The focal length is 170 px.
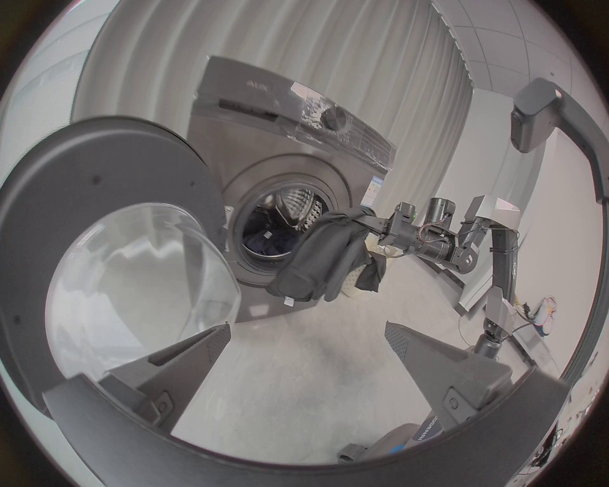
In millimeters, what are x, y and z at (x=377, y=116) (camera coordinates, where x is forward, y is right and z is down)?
(917, 511, -882)

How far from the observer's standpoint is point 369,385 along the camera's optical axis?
558 millimetres

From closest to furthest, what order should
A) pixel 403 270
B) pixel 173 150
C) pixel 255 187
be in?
pixel 173 150 < pixel 255 187 < pixel 403 270

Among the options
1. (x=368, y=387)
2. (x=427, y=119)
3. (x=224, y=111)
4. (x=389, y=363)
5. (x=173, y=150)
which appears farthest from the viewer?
(x=427, y=119)

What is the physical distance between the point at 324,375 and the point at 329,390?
66 millimetres

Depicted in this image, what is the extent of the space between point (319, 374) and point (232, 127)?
33.29 inches

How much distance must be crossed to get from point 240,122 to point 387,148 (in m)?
0.44

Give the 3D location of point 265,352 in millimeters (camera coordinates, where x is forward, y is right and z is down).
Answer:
(582, -156, 444)

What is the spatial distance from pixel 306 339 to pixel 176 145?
80.0 cm

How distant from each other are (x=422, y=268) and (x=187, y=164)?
2.57 m

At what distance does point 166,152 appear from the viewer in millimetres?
126

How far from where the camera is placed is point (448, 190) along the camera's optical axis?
176.7 centimetres

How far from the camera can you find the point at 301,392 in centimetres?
48.0

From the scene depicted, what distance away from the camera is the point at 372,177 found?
496mm

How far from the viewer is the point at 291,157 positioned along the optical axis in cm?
35.8

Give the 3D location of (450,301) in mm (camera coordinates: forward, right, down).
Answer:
(1446, 1699, 684)

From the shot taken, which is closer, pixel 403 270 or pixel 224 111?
pixel 224 111

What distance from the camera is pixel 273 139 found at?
1.017 feet

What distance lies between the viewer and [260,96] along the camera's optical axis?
24.0 cm

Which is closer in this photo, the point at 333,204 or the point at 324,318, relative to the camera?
the point at 333,204

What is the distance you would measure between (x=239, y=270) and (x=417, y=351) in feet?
1.63

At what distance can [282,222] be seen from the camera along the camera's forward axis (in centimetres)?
80.8
